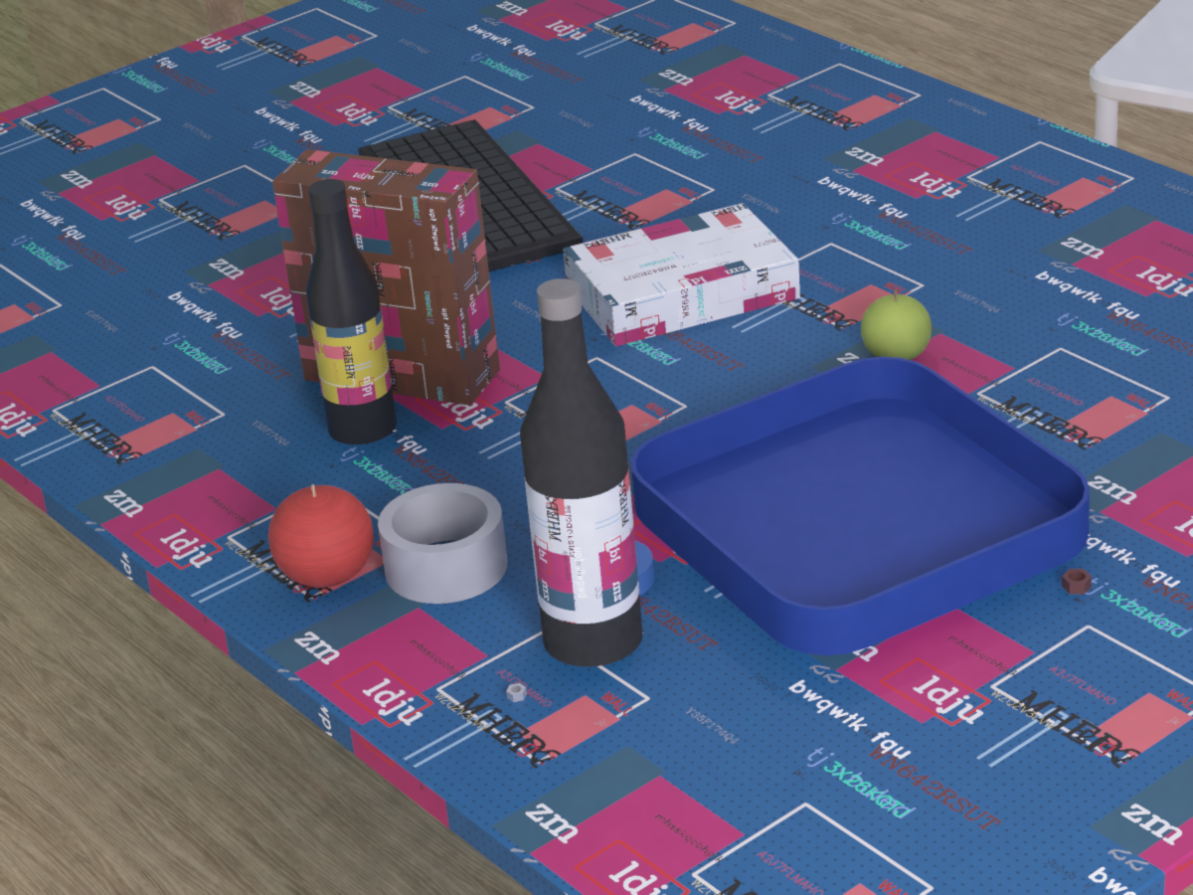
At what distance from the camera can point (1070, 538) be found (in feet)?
6.708

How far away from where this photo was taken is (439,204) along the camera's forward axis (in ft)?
7.276

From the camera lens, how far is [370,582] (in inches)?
82.87

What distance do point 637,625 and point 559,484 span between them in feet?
0.501

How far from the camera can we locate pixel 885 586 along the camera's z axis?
204.0 centimetres

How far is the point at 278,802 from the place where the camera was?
300.2 cm

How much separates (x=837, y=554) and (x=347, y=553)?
0.382 meters

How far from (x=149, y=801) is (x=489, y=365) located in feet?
3.029

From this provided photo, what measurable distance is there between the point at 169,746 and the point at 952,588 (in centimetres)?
136.4

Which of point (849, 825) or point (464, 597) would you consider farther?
point (464, 597)

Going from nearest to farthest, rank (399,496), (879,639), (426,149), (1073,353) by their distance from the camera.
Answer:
(879,639), (399,496), (1073,353), (426,149)

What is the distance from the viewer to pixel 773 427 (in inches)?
87.94

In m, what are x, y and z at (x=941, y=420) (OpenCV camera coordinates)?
(0.290, -0.023, 2.234)

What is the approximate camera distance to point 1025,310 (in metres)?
2.383

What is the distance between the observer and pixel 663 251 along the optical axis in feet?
8.017

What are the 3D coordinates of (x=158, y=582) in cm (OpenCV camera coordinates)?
(-35.1, 10.8, 213.8)

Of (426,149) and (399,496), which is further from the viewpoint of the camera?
(426,149)
